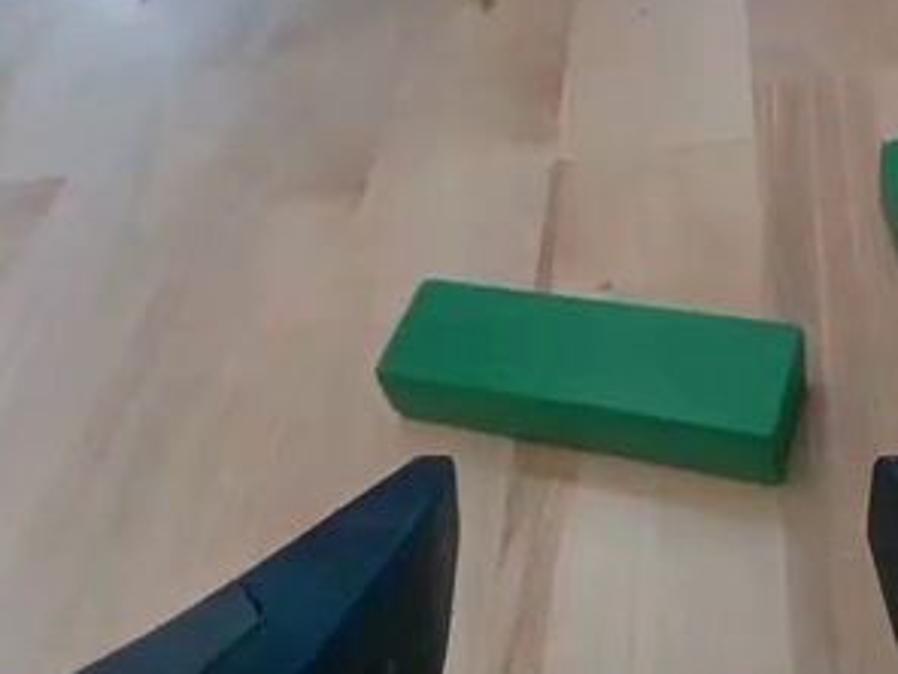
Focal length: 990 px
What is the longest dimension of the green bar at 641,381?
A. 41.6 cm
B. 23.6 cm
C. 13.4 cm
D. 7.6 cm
D.
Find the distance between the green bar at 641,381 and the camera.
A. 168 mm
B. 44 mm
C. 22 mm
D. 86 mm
A.
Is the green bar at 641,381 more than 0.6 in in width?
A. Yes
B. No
A.
